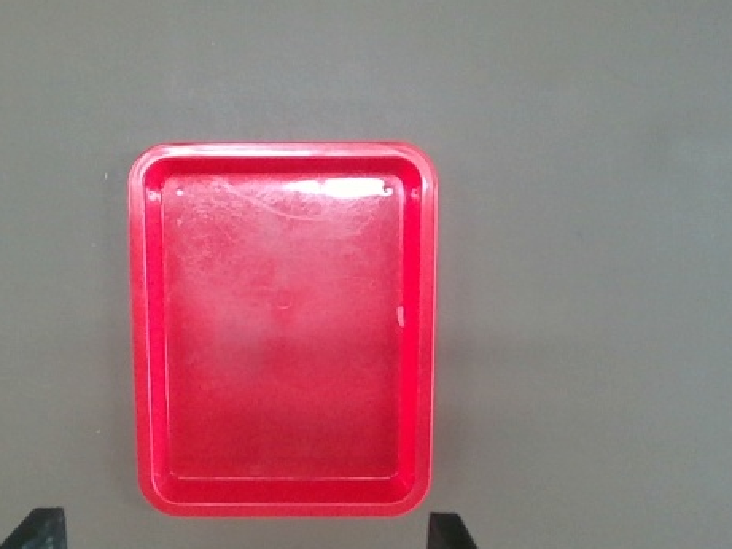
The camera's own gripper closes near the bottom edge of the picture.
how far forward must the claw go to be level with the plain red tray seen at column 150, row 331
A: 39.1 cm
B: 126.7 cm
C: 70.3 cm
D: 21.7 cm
A: 39.1 cm
